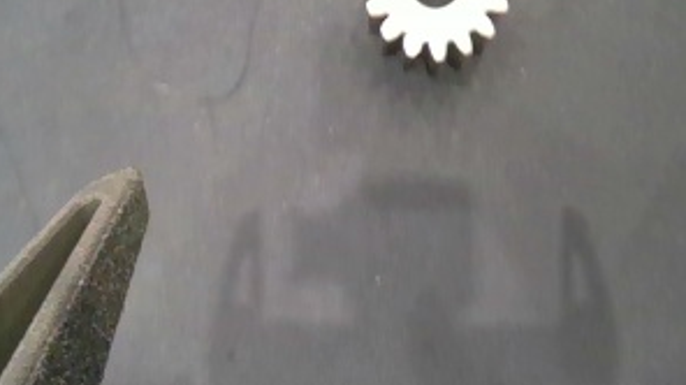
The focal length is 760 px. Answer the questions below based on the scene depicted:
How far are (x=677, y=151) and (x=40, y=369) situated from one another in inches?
8.37

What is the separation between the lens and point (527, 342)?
0.803 ft

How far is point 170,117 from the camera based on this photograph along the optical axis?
251 millimetres

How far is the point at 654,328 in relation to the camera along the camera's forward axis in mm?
242

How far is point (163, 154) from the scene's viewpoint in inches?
9.91

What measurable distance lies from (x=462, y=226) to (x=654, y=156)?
0.066 metres

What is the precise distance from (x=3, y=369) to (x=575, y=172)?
19.3 centimetres

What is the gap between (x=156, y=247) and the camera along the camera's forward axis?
0.252 meters

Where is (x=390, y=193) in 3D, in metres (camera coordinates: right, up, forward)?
(0.016, -0.001, 0.247)

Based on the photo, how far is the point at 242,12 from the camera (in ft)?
0.817

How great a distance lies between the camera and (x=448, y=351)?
0.247 m

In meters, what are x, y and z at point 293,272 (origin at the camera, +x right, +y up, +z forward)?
(-0.016, -0.027, 0.249)

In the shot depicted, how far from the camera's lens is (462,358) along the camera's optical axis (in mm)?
246

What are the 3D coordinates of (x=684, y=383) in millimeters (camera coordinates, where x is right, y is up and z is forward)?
(113, -63, 241)

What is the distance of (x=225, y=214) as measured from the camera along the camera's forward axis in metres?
0.251

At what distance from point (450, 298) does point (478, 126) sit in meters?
0.057

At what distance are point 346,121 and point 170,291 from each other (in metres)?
0.081

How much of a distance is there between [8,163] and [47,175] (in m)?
0.014
